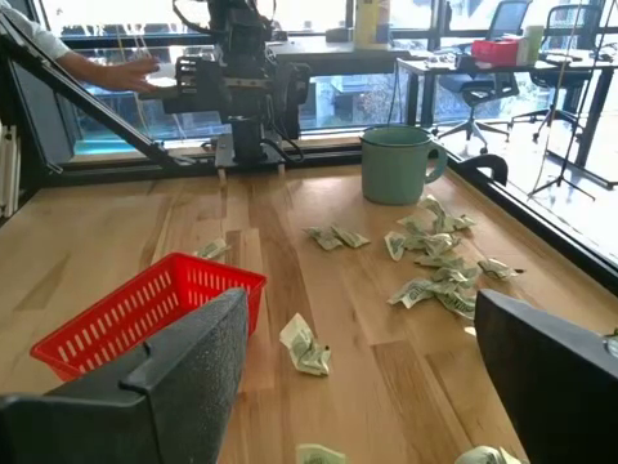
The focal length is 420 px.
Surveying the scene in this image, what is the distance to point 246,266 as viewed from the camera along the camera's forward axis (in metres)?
0.504

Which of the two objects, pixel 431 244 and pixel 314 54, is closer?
pixel 431 244

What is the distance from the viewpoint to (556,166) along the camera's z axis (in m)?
3.130

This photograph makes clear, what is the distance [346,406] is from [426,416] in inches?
2.42

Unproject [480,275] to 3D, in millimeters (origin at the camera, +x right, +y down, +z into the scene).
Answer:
(197, 49, 472)

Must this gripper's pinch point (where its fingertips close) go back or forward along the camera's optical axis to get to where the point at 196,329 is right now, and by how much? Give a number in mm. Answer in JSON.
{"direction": "back", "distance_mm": 26}

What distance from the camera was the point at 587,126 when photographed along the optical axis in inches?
117.62

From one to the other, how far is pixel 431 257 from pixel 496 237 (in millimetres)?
114

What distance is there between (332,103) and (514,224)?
253.8 centimetres

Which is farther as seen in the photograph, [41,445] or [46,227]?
[46,227]

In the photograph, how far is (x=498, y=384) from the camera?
3.67 inches

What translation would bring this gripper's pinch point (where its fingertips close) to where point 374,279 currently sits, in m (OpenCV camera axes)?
(0.059, 0.034, 0.367)

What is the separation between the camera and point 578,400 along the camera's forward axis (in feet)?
0.222

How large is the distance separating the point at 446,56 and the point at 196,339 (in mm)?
3014

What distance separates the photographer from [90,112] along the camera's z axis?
28.37 inches

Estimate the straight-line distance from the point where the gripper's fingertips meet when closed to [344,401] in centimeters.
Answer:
25.1

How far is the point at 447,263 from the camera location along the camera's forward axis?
0.482 metres

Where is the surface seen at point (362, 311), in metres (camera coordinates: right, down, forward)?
(0.055, 0.081, 0.426)

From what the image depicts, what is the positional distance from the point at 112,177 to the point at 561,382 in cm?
80.1

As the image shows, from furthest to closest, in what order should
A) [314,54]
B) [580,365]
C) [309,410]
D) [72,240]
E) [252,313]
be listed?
[314,54] > [72,240] > [252,313] > [309,410] > [580,365]

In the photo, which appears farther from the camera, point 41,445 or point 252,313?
point 252,313

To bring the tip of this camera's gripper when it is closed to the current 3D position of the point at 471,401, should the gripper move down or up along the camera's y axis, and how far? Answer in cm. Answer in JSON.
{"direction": "down", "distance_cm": 11.5}

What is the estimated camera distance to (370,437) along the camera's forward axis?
30.3 centimetres

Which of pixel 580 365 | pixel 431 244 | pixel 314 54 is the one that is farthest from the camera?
pixel 314 54

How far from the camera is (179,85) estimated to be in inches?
22.16

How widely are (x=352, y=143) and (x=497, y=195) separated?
32.6 cm

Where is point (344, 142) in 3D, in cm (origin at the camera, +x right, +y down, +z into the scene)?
(7.5, -18.7, 87.7)
